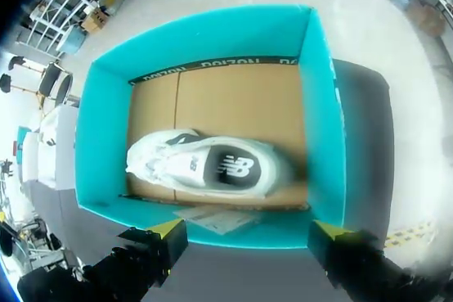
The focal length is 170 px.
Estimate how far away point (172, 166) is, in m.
0.230
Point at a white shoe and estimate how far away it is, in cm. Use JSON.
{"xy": [224, 166], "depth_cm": 25.9}
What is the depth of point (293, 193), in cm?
29.5
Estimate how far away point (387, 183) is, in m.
0.280
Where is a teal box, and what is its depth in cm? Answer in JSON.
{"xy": [287, 31], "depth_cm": 20.1}
